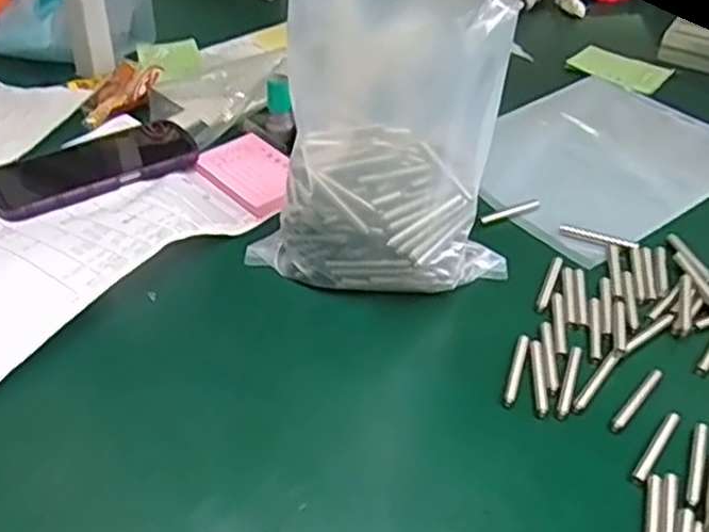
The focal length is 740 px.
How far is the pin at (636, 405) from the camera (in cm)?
44.9
